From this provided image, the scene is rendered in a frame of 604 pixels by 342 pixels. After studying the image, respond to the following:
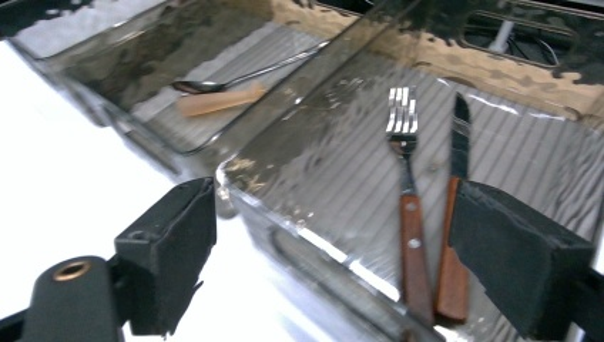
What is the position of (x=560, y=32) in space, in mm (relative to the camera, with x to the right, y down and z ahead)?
(203, -109, 241)

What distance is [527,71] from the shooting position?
0.876ft

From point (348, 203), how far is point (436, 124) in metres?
0.111

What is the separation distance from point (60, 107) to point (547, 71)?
0.476 metres

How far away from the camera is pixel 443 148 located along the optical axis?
25.0 cm

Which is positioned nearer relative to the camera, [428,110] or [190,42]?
[428,110]

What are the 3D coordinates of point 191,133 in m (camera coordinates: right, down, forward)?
(-0.102, -0.035, 0.287)

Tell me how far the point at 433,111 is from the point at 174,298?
266 millimetres

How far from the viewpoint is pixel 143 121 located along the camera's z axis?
304 millimetres

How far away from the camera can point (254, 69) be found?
34.1 cm

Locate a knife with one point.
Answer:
(453, 282)

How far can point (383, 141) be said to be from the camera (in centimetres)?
25.7

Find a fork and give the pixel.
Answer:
[406, 193]

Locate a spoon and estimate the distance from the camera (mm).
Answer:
(205, 87), 324 mm

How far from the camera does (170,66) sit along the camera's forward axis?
327 mm

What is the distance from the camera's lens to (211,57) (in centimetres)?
35.6

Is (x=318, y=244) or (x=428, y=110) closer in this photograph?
(x=318, y=244)

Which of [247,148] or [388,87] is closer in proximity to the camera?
[247,148]

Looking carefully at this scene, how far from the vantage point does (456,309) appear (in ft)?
0.567

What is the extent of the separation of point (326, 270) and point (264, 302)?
7.0cm
